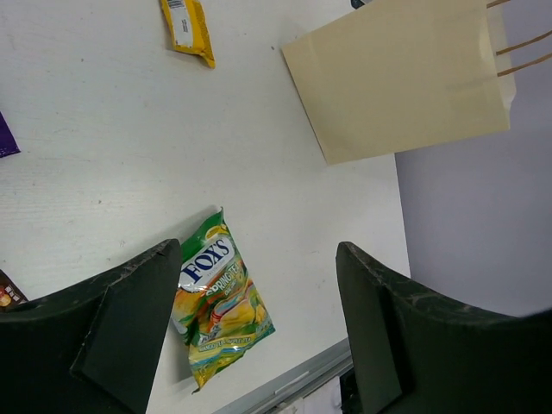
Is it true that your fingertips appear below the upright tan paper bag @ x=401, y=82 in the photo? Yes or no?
Yes.
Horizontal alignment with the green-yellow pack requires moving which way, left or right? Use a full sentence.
Relative to the end effector, the green-yellow pack falls on the left.
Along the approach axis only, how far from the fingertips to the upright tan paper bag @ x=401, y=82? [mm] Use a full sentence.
The remaining forward travel before the fingers are even with the upright tan paper bag is 328 millimeters.
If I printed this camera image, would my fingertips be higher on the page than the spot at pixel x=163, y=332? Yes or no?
Yes.
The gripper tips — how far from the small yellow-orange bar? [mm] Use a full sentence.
The small yellow-orange bar sits 342 millimeters from the gripper's fingertips.
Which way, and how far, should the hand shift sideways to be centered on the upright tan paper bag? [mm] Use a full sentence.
Centering the tool tip on the upright tan paper bag calls for a sideways translation of 176 millimeters to the right.
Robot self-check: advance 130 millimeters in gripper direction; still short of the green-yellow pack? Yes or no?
No.
